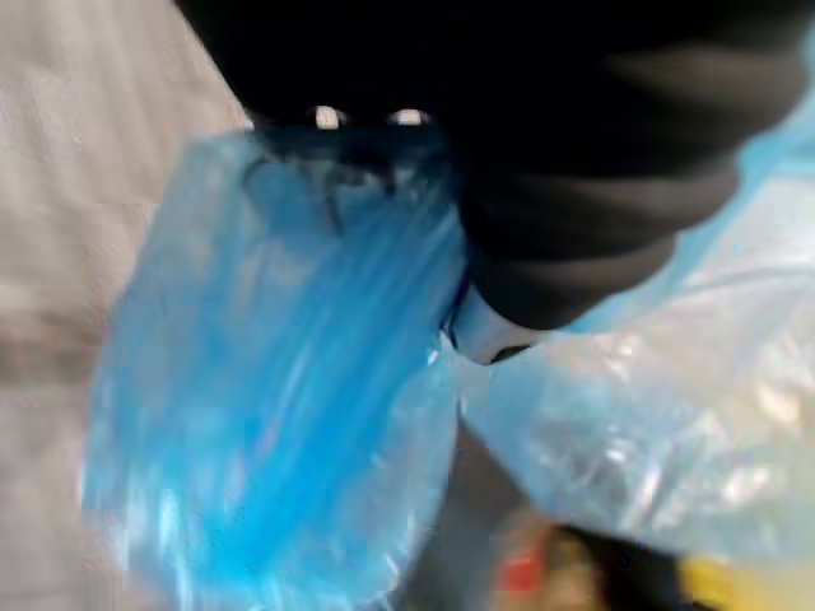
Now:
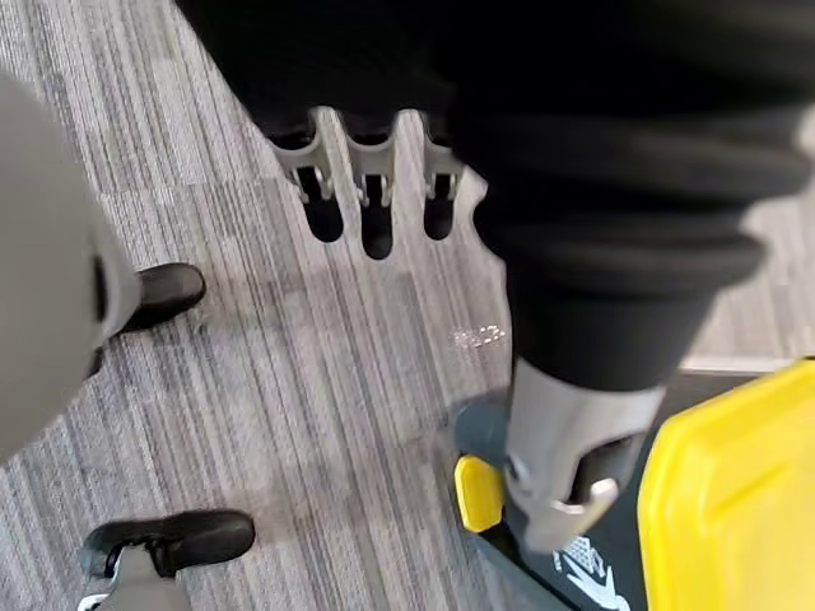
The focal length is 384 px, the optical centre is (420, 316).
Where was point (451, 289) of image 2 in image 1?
hidden
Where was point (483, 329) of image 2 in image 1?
hidden
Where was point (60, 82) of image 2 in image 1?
out of view
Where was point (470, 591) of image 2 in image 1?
out of view
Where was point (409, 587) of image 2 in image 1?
out of view
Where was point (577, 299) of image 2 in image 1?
on the gripper
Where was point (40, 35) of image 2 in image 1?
out of view
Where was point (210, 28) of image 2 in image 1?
on the gripper
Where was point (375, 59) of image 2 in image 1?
on the gripper
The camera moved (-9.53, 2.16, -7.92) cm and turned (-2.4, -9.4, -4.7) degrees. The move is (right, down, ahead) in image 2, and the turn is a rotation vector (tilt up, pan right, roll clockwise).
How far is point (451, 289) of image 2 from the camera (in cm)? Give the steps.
Match in image 1: hidden, so can't triangulate
Estimated depth ~ 69.3 cm
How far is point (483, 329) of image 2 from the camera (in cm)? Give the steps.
Match in image 1: hidden, so can't triangulate
Estimated depth ~ 71.3 cm
